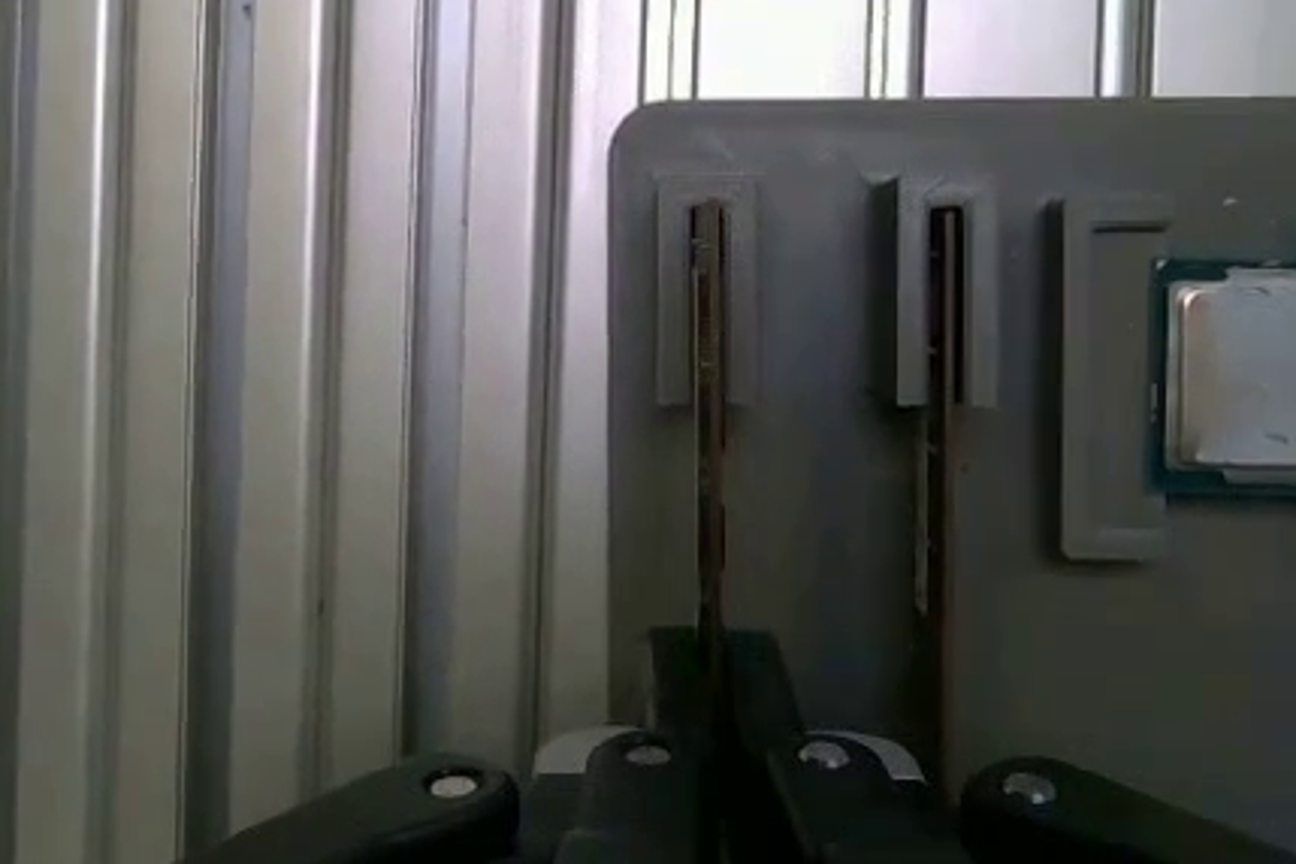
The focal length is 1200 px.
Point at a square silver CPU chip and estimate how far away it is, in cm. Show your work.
Position in the image: (1270, 376)
Edge pixels: (1267, 490), (1271, 263)
Size in pixels = √((1271 − 1267)² + (490 − 263)²) = 227 px
Physical size ≈ 3.6 cm
Depth = focal length × physical size / size in pixels = 1200 × 3.6 / 227 = 19.0 cm
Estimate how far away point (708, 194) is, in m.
0.192
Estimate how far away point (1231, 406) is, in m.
0.185
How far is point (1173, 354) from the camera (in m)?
0.186
